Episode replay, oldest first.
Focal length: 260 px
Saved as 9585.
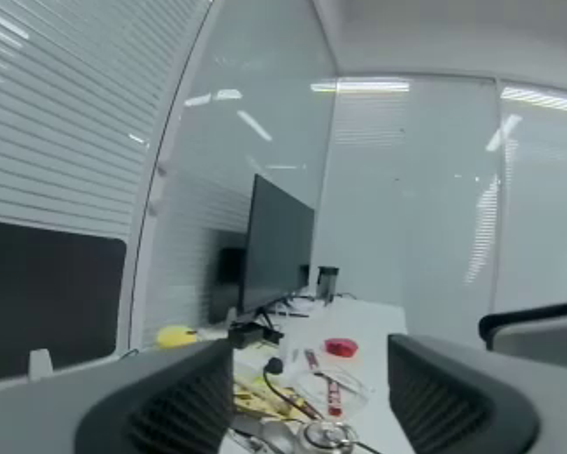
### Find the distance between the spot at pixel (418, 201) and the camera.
1.53 m.

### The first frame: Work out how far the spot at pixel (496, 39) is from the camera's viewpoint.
1.32 m.

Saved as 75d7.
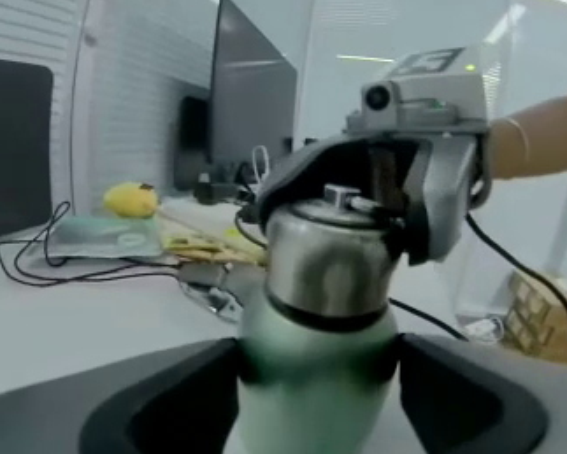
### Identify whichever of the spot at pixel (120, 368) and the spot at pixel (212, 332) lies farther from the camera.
The spot at pixel (212, 332).

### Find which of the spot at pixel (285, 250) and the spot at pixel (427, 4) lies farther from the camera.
The spot at pixel (427, 4).

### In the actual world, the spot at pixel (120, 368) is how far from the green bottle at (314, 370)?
0.07 m.

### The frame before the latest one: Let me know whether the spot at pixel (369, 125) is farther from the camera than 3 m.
No.

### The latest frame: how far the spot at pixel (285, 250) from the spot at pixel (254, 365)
0.05 m.

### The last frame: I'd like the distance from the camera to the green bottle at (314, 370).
0.09 m.

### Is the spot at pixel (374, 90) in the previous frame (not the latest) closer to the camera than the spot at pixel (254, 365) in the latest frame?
No.

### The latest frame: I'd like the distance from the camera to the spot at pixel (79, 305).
0.22 m.

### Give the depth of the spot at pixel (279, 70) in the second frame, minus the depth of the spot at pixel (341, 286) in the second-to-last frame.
-0.86 m.

